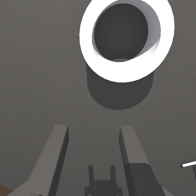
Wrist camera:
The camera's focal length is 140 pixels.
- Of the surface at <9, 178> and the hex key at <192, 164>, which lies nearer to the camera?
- The hex key at <192, 164> is nearer the lens.
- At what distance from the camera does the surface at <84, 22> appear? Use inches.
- That's 6.0 inches.
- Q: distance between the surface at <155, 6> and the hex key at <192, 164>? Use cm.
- Approximately 32.8 centimeters.
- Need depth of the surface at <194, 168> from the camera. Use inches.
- That's 12.8 inches.
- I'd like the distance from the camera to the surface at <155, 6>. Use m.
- Roughly 0.144 meters.
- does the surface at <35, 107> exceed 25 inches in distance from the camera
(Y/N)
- N
